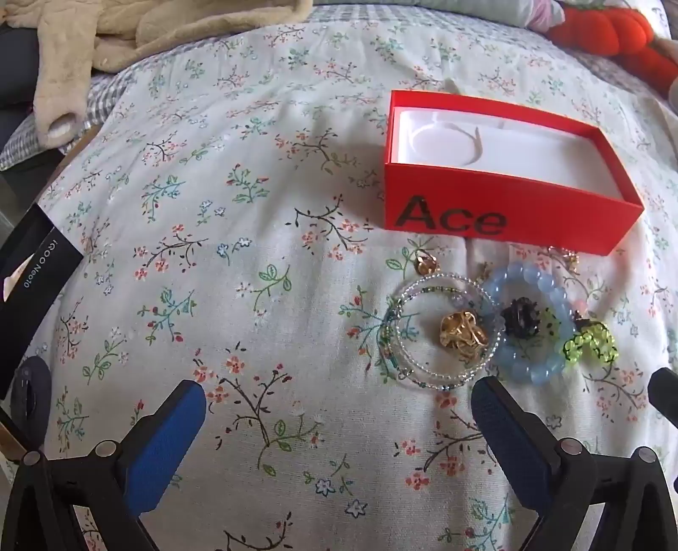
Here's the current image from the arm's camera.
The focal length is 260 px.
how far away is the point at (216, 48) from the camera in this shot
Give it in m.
0.37m

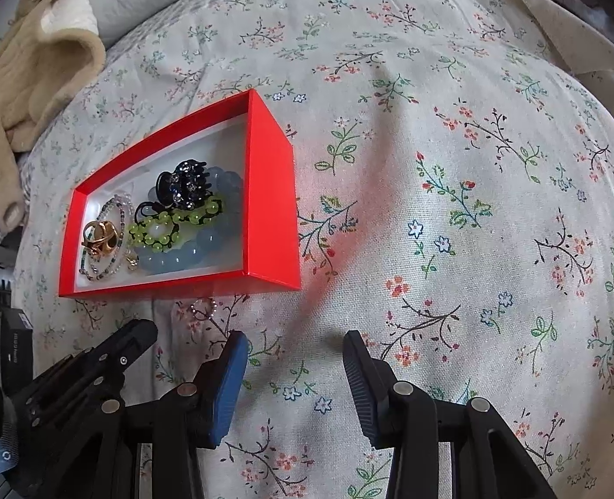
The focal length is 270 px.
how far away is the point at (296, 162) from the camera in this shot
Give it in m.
0.16m

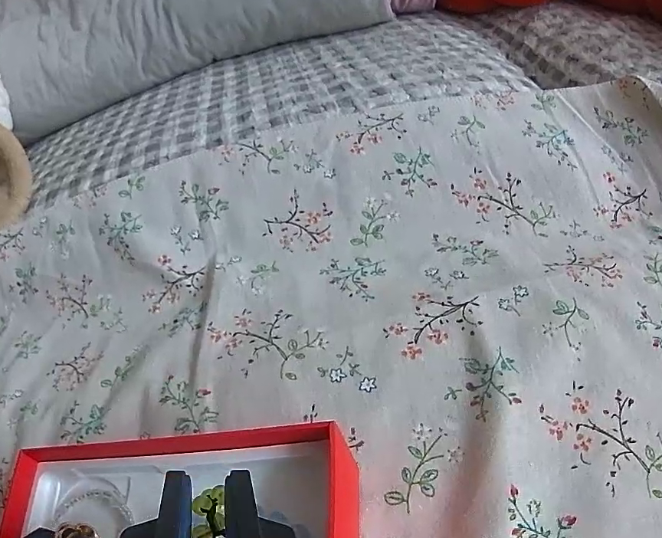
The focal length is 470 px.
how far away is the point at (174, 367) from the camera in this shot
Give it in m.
0.29m

